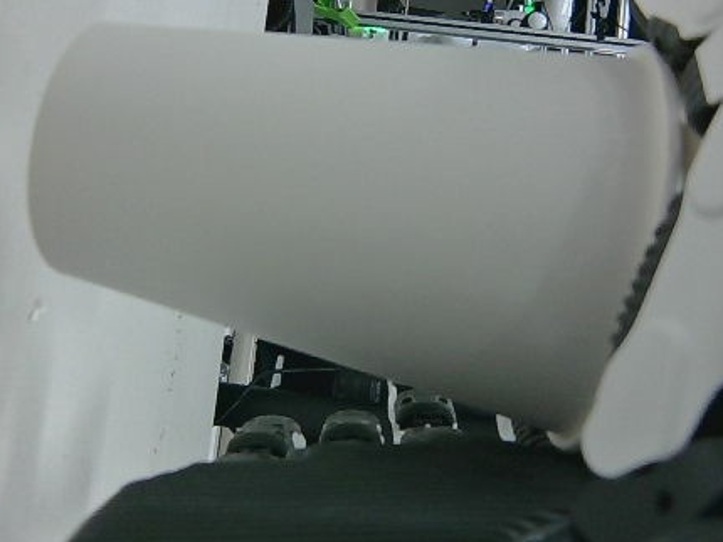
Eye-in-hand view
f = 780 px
Tell me how far into the scene point (407,362) sits, measured from the camera. Use inches. Use a full sentence. The photo places point (407,362) at a depth of 5.1 inches.
Tell me how far into the scene point (382,480) sits, measured from the camera. Use inches. Use a full sentence. The photo places point (382,480) at a depth of 4.1 inches.
Tell me how far into the scene point (353,271) sits, measured from the camera. Use inches. Use a full sentence. The photo places point (353,271) at a depth of 5.2 inches.
Tell me how far into the scene point (24,209) sits, measured from the camera. Use inches. Use a full sentence. The photo places point (24,209) at a depth of 8.4 inches.
Tell me how far into the scene point (486,315) sits, measured from the camera. Use inches. Use a full sentence. The photo places point (486,315) at a depth of 4.6 inches.
Tell me how far into the scene point (283,302) sits, measured from the camera. Use inches. Use a full sentence. The photo places point (283,302) at a depth of 5.6 inches.
Tell me if point (321,185) is nearer to the camera than 9 inches. Write 1 for yes and 0 for no. 1
Measure point (321,185) to point (283,302), straight line. Use inches. Use a full sentence. As the crow flies, point (321,185) to point (283,302) is 1.1 inches.
